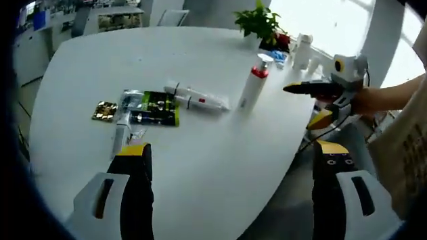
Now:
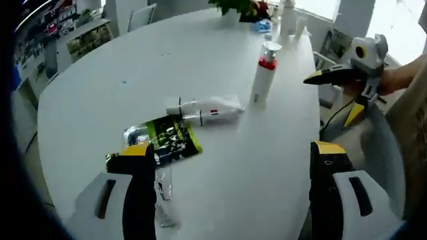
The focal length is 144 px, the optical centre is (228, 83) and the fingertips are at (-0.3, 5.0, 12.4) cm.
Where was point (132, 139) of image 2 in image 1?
[128, 98]
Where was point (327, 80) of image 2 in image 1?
[306, 91]
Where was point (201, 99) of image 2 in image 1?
[196, 90]
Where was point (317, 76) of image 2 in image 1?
[296, 85]
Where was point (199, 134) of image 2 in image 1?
[183, 113]
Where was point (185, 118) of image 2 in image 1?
[176, 97]
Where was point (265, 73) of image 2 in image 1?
[255, 81]
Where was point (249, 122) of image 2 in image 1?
[230, 120]
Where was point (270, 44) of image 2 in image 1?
[265, 57]
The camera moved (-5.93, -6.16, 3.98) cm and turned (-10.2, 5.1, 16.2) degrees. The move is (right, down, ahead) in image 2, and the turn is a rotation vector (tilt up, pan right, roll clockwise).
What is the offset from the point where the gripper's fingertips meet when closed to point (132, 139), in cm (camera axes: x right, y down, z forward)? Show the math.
Same point in image 1: (128, 98)
Lens distortion: too large to triangulate
Depth ≈ 24.3 cm
Right of the camera ≈ -20.7 cm
Down from the camera ≈ 12.1 cm
From the fingertips = (right, down, depth) − fingertips = (-20.7, 12.1, 24.3) − (-0.3, 5.0, 12.4) = (-20.4, 7.1, 11.9) cm
Would the fingertips close on that exact spot? no
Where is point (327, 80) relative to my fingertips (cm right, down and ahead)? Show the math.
Same point in image 1: (306, 91)
Lens distortion: too large to triangulate
Depth ≈ 26.1 cm
Right of the camera ≈ 21.7 cm
Down from the camera ≈ -0.6 cm
From the fingertips = (right, down, depth) − fingertips = (21.7, -0.6, 26.1) − (-0.3, 5.0, 12.4) = (22.0, -5.6, 13.7) cm
Would the fingertips close on that exact spot? no
